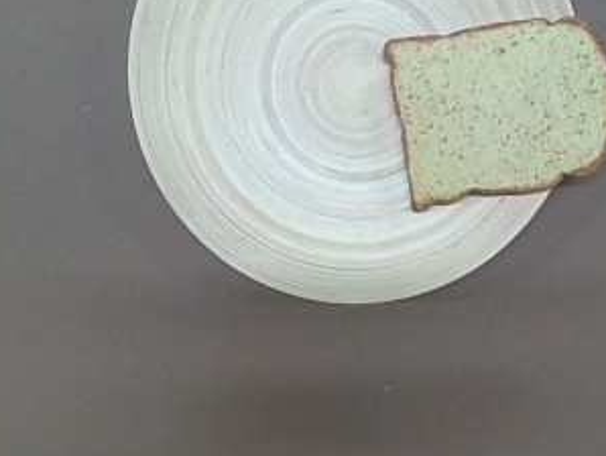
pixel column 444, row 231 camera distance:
53.8 cm
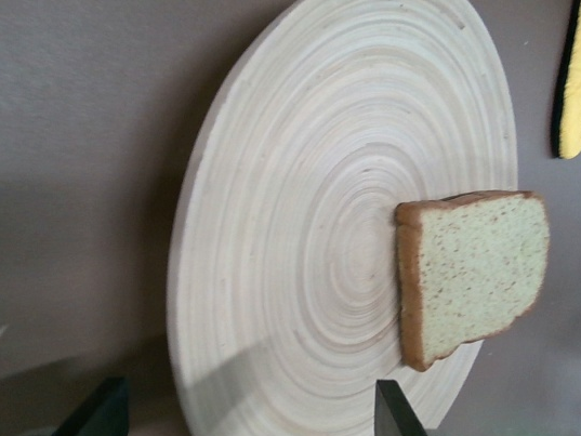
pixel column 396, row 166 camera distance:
26.5 cm
